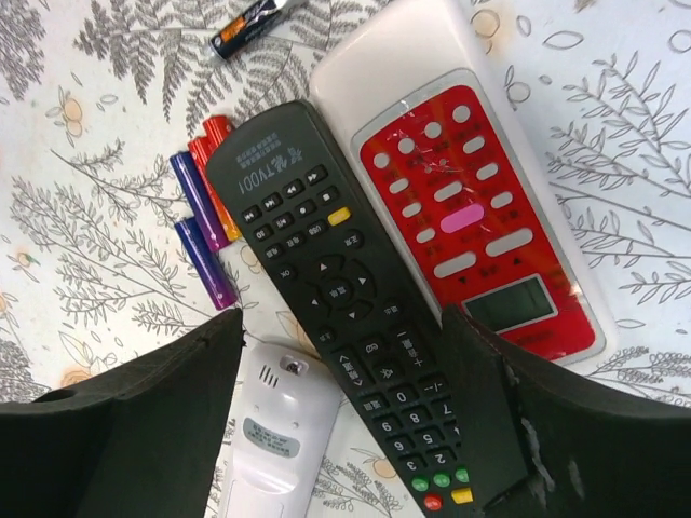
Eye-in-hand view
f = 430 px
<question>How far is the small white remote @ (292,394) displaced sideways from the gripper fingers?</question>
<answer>For the small white remote @ (292,394): 2.2 cm left.</answer>
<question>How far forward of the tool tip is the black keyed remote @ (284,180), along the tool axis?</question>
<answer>Looks like 3.3 cm.</answer>
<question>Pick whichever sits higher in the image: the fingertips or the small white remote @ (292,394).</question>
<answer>The fingertips are higher in the image.</answer>
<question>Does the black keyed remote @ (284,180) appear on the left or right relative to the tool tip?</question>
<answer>Confirmed: left.</answer>
